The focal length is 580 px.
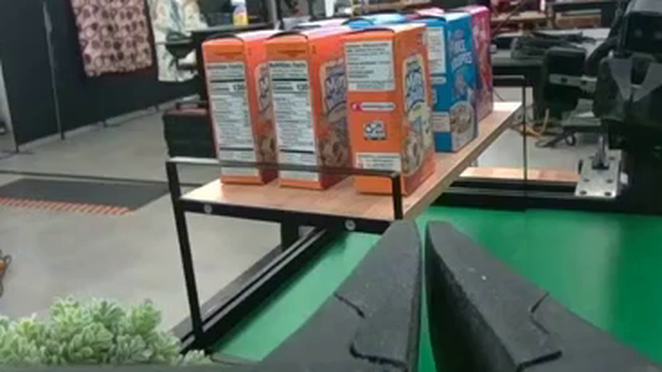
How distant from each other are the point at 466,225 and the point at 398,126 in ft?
1.204

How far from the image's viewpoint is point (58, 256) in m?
2.950

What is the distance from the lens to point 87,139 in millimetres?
5291

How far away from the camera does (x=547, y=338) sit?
0.063m

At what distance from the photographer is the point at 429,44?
19.83 inches

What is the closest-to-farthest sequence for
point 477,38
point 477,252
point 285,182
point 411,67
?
point 477,252, point 411,67, point 285,182, point 477,38

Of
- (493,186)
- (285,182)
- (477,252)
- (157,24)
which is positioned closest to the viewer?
(477,252)

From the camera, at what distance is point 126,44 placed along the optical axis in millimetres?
5688

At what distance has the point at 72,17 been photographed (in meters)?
5.278

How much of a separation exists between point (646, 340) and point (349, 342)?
498mm

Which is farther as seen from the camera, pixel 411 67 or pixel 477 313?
pixel 411 67

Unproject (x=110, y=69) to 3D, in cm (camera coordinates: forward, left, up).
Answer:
(556.8, 207.3, 111.0)

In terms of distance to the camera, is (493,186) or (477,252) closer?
(477,252)

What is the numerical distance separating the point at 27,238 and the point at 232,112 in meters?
3.140

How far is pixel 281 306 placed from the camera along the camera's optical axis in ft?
1.987

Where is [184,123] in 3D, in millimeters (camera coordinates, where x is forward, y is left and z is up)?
(4319, 1066, 465)

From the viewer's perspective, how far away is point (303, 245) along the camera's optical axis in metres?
0.700

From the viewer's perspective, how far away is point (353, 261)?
2.234 feet

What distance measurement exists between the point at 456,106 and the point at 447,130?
0.080ft

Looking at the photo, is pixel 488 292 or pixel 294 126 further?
pixel 294 126

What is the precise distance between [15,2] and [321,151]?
17.538 feet

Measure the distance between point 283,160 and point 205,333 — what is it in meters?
0.191

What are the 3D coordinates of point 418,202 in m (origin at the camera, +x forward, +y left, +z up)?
(0.427, -0.064, -0.012)
